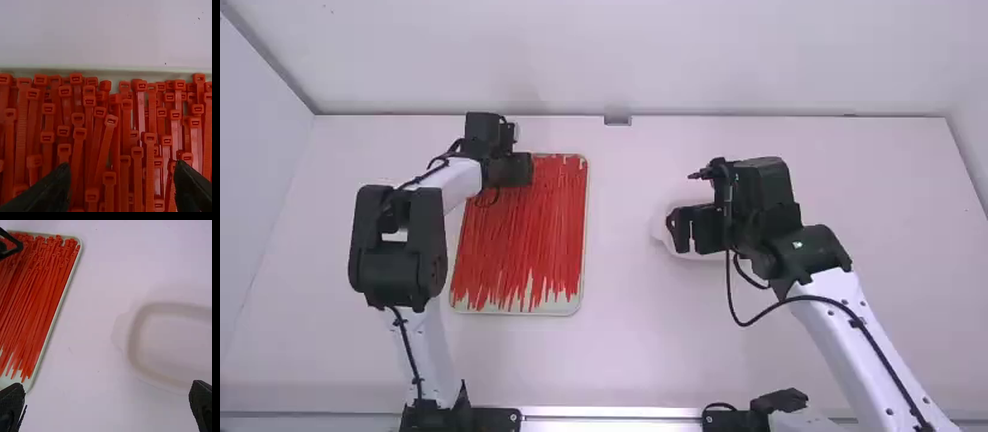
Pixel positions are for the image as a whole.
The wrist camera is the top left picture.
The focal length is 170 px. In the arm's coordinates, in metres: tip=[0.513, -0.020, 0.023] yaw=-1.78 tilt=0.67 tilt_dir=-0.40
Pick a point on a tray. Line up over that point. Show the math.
Tray: at (109, 72)
Going straight down, the gripper lands at: (116, 163)
Gap right in the picture ≈ -0.006 m
Gap up in the picture ≈ 0.070 m
Picture right, in the arm's axes = (cos(yaw), sin(yaw)) = (cos(-1.78), sin(-1.78)) = (-0.208, -0.978)
Picture up, in the arm's axes = (-sin(yaw), cos(yaw)) = (0.978, -0.208)
Move = gap right * picture right + gap up * picture up = -0.006 * (-0.208, -0.978) + 0.070 * (0.978, -0.208) = (0.070, -0.009) m
Target = tip + move = (0.513, -0.020) + (0.070, -0.009) = (0.583, -0.029) m
Distance to move = sqrt(0.070^2 + (-0.009)^2) = 0.071 m
Lined up already (within 0.02 m)? 0.071 >= 0.02, so no
